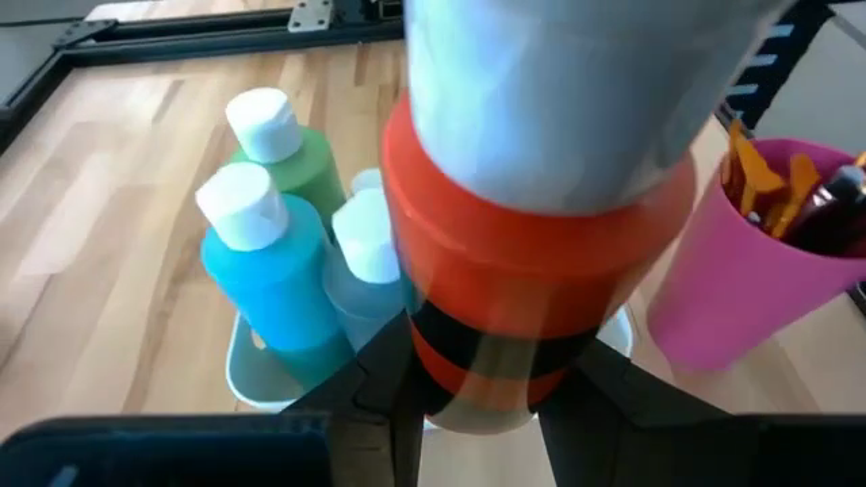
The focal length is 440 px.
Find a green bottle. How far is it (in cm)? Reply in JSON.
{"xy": [284, 146], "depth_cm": 19.5}
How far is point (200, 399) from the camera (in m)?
0.281
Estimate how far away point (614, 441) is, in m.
0.061
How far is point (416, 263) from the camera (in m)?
0.053
